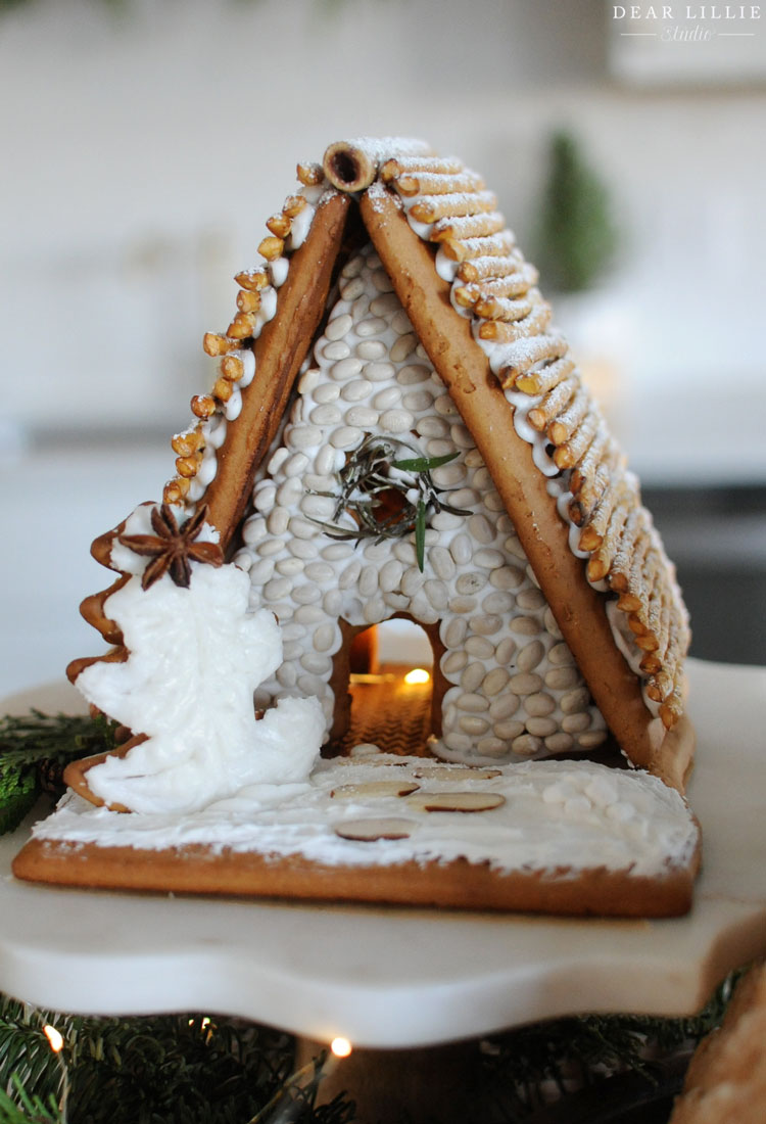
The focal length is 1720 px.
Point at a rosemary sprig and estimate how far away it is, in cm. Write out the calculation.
Pixel: (387, 495)
Opposite edges: (315, 520), (458, 454)
Size in pixels = sqrt((458 - 315)^2 + (520 - 454)^2) = 157 px
Actual size: about 4.4 cm
Depth = focal length * actual size / size in pixels = 1720 * 4.4 / 157 = 48.2 cm
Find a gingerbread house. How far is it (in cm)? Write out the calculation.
Pixel: (437, 531)
Opposite edges: (336, 144), (493, 902)
Size in pixels = sqrt((493 - 336)^2 + (902 - 144)^2) = 774 px
Actual size: about 21.3 cm
Depth = focal length * actual size / size in pixels = 1720 * 21.3 / 774 = 47.3 cm
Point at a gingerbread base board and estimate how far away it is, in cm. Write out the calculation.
Pixel: (401, 838)
Opposite edges: (19, 854), (699, 838)
Size in pixels = sqrt((699 - 19)^2 + (854 - 838)^2) = 680 px
Actual size: about 16.4 cm
Depth = focal length * actual size / size in pixels = 1720 * 16.4 / 680 = 41.5 cm
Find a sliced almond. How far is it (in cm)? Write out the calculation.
Pixel: (455, 801)
Opposite edges: (407, 801), (505, 800)
Size in pixels = sqrt((505 - 407)^2 + (801 - 800)^2) = 98 px
Actual size: about 2.4 cm
Depth = focal length * actual size / size in pixels = 1720 * 2.4 / 98 = 42.1 cm
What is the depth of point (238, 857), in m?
0.410
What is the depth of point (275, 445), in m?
0.495
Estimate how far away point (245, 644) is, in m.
0.441
